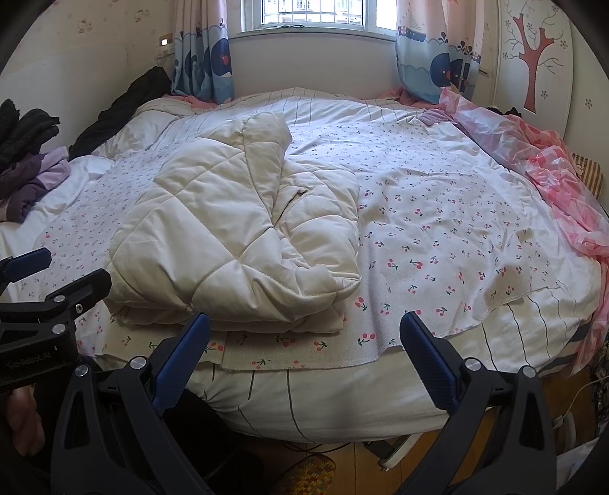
Q: Determine whether the spot at pixel (356, 189) is positioned farther from the camera than the spot at pixel (130, 273).
A: Yes.
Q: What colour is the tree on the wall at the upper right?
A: Reddish
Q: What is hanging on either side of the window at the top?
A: Curtains
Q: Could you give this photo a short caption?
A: Robot grippers facing a bed
Q: Is the cherry sheet seen at (437, 236) or the spot at pixel (192, 170) the nearer one?
A: Of the cherry sheet seen at (437, 236) and the spot at pixel (192, 170), the lower depth value goes to the spot at pixel (192, 170).
Q: Between the spot at pixel (333, 134) and the spot at pixel (266, 432), what's closest to the camera?
A: Of the spot at pixel (333, 134) and the spot at pixel (266, 432), nearest the camera position is the spot at pixel (266, 432).
Q: Where along the depth axis is the spot at pixel (369, 226), counting from the camera?
A: The spot at pixel (369, 226) sits 33.2 cm from the camera.
